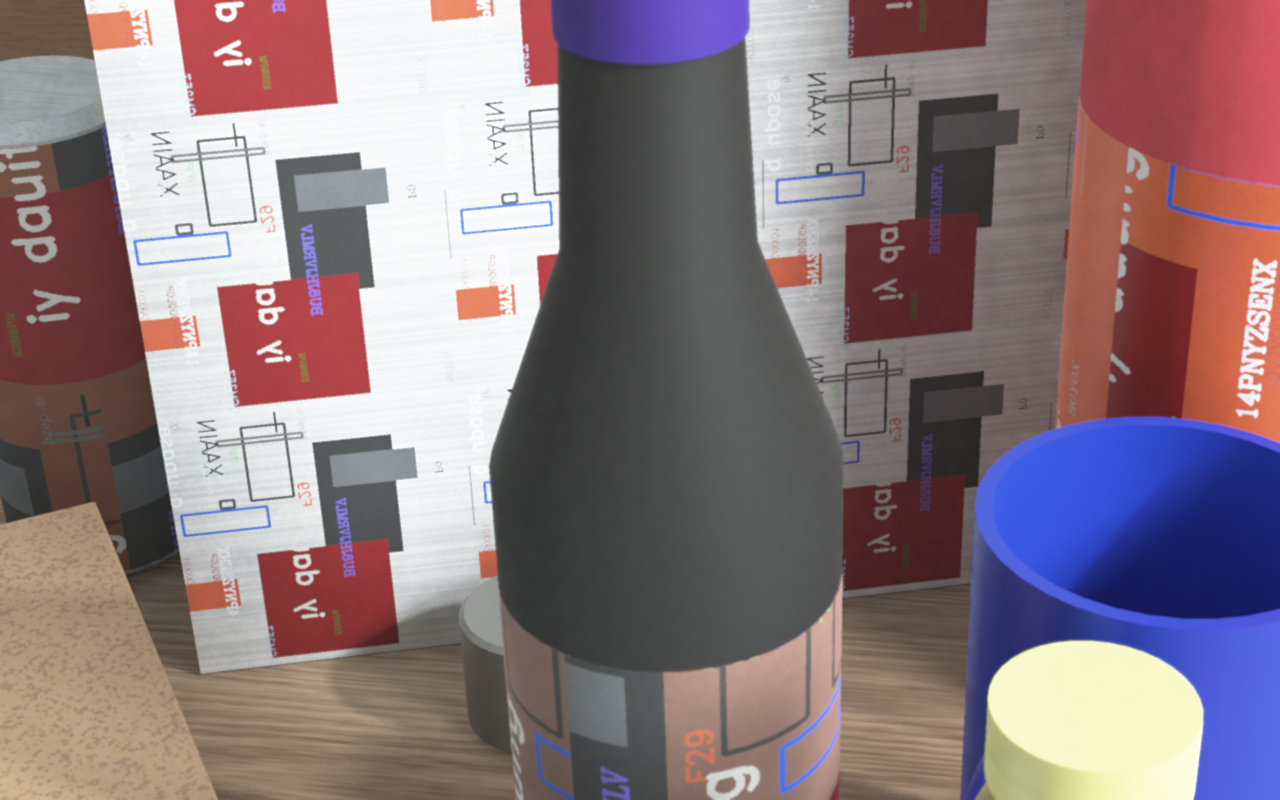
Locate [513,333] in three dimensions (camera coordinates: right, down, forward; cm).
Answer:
(-3.0, -1.6, 50.6)

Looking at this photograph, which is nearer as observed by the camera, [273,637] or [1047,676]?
[1047,676]

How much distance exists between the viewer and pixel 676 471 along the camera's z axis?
334 mm

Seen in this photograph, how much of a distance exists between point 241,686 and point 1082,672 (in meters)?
0.281

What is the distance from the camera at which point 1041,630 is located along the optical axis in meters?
0.369

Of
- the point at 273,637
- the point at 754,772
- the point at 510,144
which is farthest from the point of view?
the point at 273,637

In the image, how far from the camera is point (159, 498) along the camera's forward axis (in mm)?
572

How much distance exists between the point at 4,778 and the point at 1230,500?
24.6 centimetres

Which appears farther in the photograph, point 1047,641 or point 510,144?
point 510,144

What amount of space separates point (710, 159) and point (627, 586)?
0.228 feet

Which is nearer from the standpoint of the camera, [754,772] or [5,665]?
[754,772]

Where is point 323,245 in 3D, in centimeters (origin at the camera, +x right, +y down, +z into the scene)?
(-7.2, -3.5, 48.8)

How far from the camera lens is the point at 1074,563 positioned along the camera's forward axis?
426mm

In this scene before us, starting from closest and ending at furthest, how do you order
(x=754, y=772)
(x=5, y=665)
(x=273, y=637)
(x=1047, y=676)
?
(x=1047, y=676), (x=754, y=772), (x=5, y=665), (x=273, y=637)

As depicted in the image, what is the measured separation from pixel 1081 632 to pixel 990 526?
0.029 meters

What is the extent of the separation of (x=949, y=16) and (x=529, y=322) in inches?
4.73

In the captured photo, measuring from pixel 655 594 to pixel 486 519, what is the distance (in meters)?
0.195

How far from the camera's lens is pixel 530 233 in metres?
0.494

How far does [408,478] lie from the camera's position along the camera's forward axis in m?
0.522

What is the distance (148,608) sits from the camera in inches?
22.36

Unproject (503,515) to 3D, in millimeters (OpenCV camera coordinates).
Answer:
(-23, 19, 353)

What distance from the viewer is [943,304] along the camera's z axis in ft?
1.706

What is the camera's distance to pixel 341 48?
46.6 centimetres
